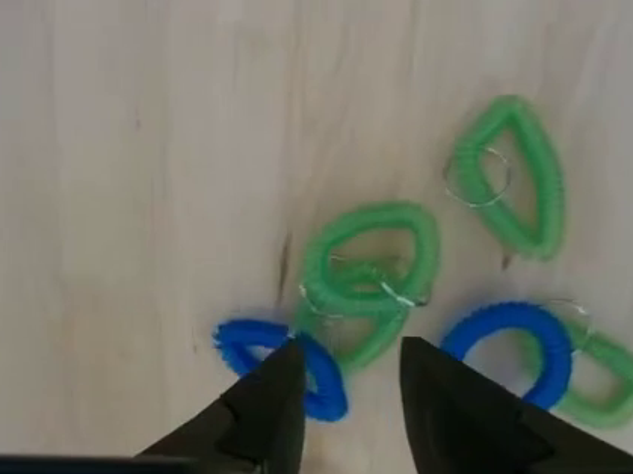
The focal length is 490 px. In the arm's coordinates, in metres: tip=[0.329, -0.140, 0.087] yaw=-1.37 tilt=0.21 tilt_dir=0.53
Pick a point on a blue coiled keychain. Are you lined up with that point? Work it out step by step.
Blue coiled keychain: pixel (324, 376)
Where the gripper would land: (334, 295)
Offset right in the picture ≈ -0.003 m
Offset up in the picture ≈ -0.032 m
Picture right, in the arm's axes = (cos(yaw), sin(yaw)) = (cos(-1.37), sin(-1.37)) = (0.199, -0.980)
Picture up, in the arm's axes = (-sin(yaw), cos(yaw)) = (0.980, 0.199)
Move = offset right × picture right + offset up × picture up = -0.003 × (0.199, -0.980) + (-0.032) × (0.980, 0.199) = (-0.032, -0.003) m
Target = tip + move = (0.329, -0.140) + (-0.032, -0.003) = (0.297, -0.143) m
Length of the move = √((-0.032)² + (-0.003)²) = 0.032 m
Lined up (within 0.02 m)? 0.032 ≥ 0.02, so no
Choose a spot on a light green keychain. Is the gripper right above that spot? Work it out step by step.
Light green keychain: pixel (372, 263)
Where the gripper would land: (334, 295)
Offset right in the picture ≈ 0.015 m
Offset up in the picture ≈ 0.011 m
Picture right, in the arm's axes = (cos(yaw), sin(yaw)) = (cos(-1.37), sin(-1.37)) = (0.199, -0.980)
Picture up, in the arm's axes = (-sin(yaw), cos(yaw)) = (0.980, 0.199)
Move = offset right × picture right + offset up × picture up = 0.015 × (0.199, -0.980) + 0.011 × (0.980, 0.199) = (0.014, -0.013) m
Target = tip + move = (0.329, -0.140) + (0.014, -0.013) = (0.343, -0.153) m
Length of the move = √(0.014² + (-0.013)²) = 0.019 m
Lined up (within 0.02 m)? 0.019 < 0.02, so yes
